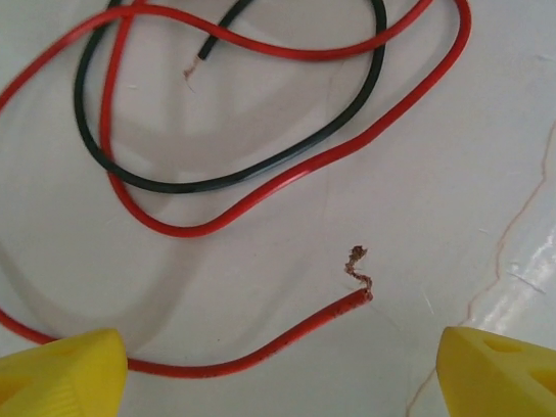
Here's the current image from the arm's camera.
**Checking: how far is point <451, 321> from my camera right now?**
11.2 centimetres

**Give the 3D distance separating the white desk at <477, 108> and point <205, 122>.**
8.2 centimetres

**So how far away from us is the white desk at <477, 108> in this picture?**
11.8 centimetres

